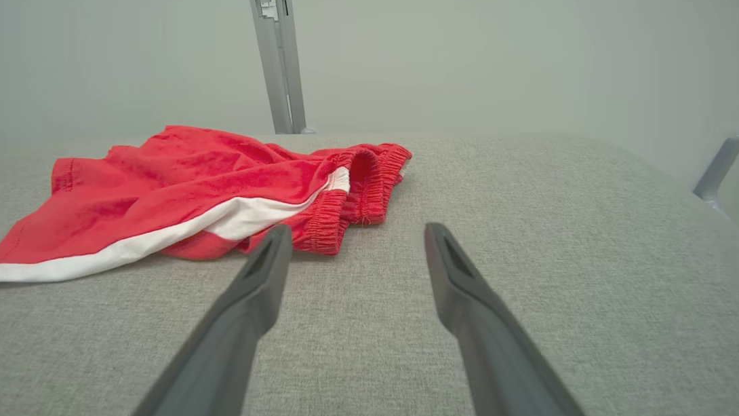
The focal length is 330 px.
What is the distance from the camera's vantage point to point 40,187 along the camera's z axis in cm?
31.1

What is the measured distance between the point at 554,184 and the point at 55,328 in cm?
40.1

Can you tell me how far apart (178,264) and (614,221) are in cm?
33.8

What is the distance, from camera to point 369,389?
16.8cm

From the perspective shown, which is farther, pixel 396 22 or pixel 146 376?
pixel 396 22

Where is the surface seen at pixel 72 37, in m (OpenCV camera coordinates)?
(-0.603, -0.347, 0.616)

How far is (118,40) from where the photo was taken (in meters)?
0.620

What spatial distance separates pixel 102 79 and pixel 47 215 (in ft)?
1.946

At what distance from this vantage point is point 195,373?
59 mm

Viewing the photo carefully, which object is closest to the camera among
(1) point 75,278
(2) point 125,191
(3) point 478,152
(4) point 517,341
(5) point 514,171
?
(4) point 517,341

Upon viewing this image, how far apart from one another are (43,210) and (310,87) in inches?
20.90

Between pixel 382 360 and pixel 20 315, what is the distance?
0.761ft

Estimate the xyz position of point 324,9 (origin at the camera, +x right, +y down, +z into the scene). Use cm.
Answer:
(-8.3, -36.7, 60.7)

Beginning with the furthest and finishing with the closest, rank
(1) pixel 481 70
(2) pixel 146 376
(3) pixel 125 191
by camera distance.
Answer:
(1) pixel 481 70, (3) pixel 125 191, (2) pixel 146 376

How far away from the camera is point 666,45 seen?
62.8 cm

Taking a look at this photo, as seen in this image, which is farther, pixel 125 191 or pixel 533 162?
pixel 533 162

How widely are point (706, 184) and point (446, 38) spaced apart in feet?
2.265

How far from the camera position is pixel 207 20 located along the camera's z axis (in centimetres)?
60.5

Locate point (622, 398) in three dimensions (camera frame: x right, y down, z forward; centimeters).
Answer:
(12.5, 9.4, 16.8)

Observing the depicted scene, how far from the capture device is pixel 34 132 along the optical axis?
73.4 centimetres

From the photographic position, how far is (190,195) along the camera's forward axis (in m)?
0.242

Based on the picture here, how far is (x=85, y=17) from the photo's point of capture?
1.952 feet

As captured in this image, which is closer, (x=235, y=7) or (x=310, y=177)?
(x=310, y=177)
